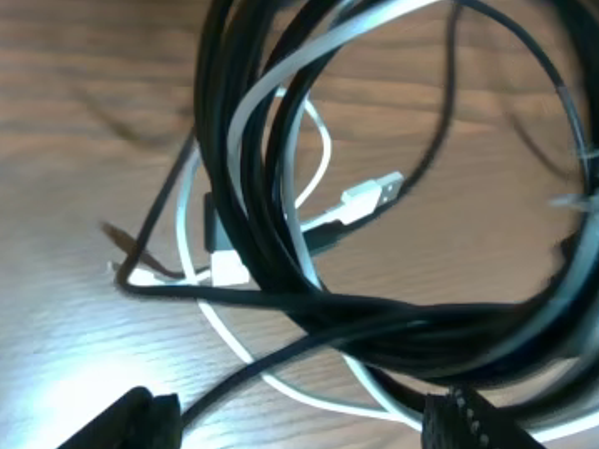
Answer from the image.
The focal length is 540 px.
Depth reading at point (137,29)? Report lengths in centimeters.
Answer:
That's 25.2cm.
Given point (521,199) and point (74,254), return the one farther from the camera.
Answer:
Looks like point (521,199).
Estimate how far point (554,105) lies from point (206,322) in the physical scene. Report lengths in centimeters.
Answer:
About 26.3cm.
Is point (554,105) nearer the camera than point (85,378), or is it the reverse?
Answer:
It's point (85,378).
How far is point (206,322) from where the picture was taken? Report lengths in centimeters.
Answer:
Close to 28.0cm.
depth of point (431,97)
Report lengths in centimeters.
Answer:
Close to 31.8cm.
